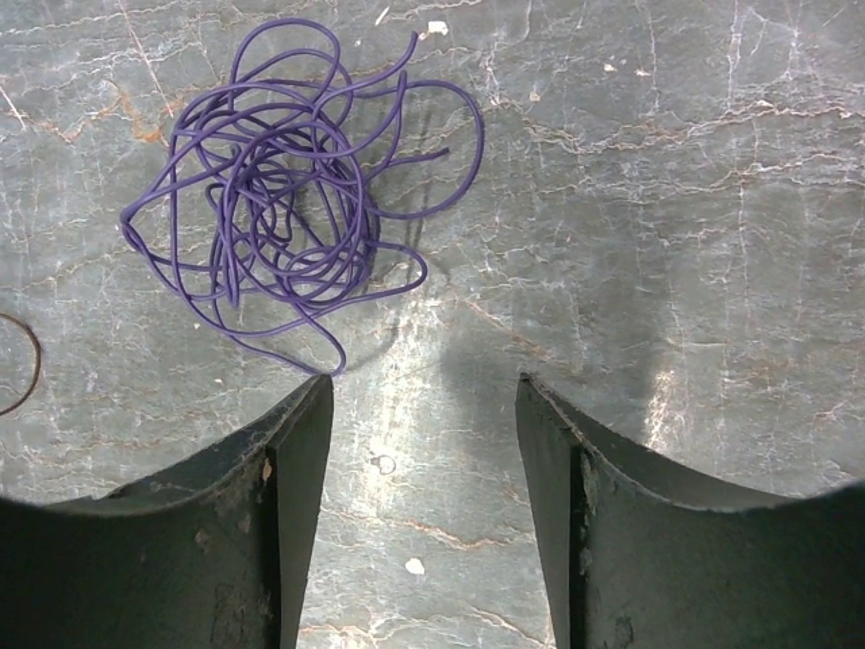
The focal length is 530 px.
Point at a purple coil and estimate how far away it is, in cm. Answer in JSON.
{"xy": [250, 183], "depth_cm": 19.1}
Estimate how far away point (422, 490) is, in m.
0.201
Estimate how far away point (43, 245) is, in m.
0.254
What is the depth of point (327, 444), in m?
0.144
